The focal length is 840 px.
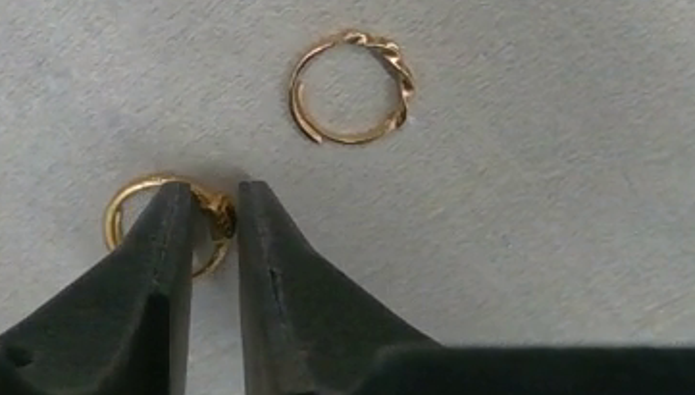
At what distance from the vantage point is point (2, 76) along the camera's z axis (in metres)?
0.14

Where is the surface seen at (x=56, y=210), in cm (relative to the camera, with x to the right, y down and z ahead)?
(-5.4, 0.3, 14.9)

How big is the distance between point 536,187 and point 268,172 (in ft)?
0.16

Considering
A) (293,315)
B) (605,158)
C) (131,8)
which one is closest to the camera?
(293,315)

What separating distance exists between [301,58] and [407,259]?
0.04 meters

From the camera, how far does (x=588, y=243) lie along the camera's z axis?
0.16 m

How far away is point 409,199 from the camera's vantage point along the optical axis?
155 mm

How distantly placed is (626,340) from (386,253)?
0.05 metres

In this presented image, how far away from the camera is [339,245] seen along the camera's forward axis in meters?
0.16

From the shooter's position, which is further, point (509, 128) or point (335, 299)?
point (509, 128)

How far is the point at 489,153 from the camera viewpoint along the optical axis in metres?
0.15

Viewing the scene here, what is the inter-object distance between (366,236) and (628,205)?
47 millimetres

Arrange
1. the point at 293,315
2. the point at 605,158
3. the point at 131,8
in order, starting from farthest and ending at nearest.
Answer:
1. the point at 605,158
2. the point at 131,8
3. the point at 293,315

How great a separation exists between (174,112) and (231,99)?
0.01m

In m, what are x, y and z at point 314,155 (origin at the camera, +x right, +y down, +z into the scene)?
(-0.006, -0.008, 0.150)

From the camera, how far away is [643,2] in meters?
0.14

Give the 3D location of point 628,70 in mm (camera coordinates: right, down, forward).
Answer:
(47, -22, 149)

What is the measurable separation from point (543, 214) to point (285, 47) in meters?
0.06

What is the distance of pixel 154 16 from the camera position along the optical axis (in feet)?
0.45

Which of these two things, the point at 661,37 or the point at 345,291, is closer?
the point at 345,291

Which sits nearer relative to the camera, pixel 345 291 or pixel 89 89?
pixel 345 291

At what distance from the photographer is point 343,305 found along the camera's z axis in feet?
0.30

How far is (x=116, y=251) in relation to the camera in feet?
0.35
